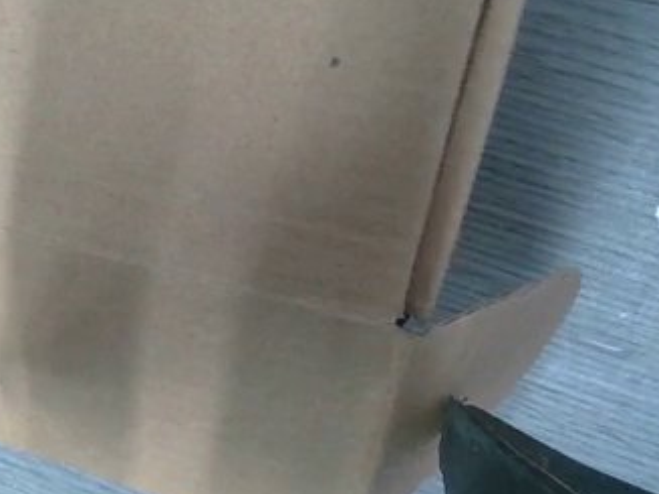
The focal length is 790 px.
**Question:** How far off is the surface at (446, 15) from whoever took this picture?
**Answer:** Roughly 11.6 cm

**Question:** How far off is the surface at (563, 23) from whoever took this picture?
**Answer:** Roughly 17.6 cm

**Question:** How far off is the surface at (508, 446) from whoever took this picture?
**Answer:** Roughly 12.0 cm

**Question:** How far off is the surface at (615, 214) from whoever took this picture?
**Answer:** Roughly 18.4 cm

**Question:** How far off is the surface at (609, 331) from whoever took this picture?
**Answer:** Roughly 19.1 cm

